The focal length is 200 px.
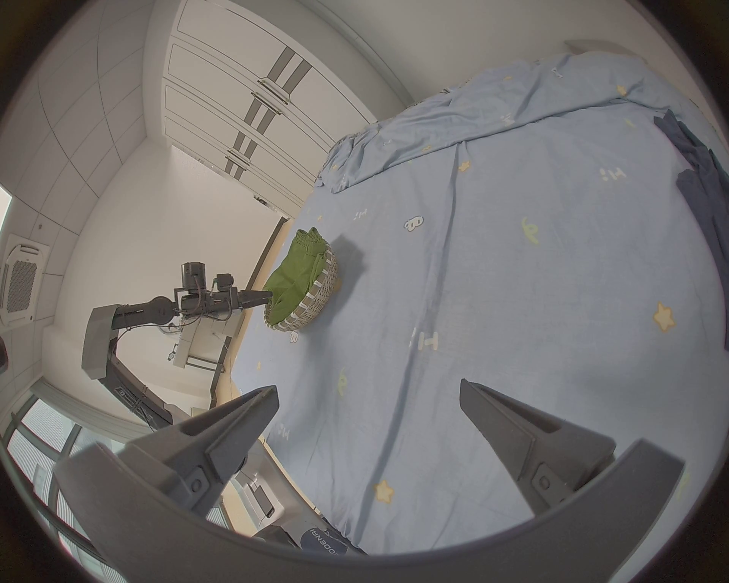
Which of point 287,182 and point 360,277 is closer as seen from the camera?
point 360,277

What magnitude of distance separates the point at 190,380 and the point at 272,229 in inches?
109.79

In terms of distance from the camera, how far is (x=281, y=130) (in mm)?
1054

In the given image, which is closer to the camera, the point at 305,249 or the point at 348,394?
the point at 348,394

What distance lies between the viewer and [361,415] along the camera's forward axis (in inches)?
11.61

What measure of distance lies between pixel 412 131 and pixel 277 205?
6.239 feet

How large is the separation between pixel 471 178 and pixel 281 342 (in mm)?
659

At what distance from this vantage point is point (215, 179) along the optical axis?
7.715ft

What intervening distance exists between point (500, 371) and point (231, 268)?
3410 millimetres

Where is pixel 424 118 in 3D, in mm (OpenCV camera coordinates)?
(188, -535, 469)

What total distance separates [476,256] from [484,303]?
0.08m

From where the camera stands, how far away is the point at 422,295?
0.32 metres

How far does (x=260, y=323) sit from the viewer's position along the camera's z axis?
764mm

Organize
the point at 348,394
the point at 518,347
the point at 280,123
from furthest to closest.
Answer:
the point at 280,123 → the point at 348,394 → the point at 518,347

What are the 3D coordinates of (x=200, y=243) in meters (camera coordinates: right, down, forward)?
(-2.436, -0.713, 2.362)

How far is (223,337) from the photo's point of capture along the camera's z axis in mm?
2679

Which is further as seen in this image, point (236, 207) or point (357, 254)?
point (236, 207)

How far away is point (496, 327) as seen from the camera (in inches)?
8.72

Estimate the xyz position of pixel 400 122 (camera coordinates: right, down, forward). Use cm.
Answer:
(13.1, -60.1, 55.7)

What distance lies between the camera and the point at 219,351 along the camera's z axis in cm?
263.7

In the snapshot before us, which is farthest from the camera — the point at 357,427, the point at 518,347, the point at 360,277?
the point at 360,277

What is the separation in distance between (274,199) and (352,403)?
2195 mm

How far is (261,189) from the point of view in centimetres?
176.5
